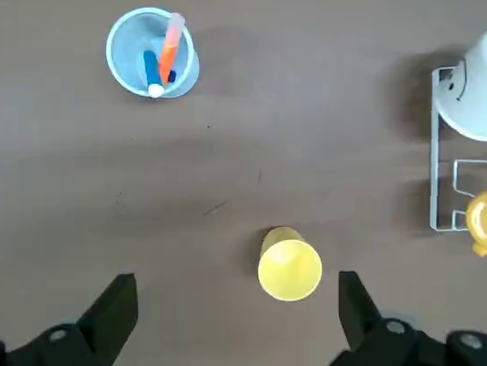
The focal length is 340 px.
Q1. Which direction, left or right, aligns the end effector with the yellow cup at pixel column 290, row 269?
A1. right

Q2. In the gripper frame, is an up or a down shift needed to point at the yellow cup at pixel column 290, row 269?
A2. down

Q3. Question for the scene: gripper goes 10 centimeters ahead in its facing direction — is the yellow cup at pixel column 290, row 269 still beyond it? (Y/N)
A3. Y

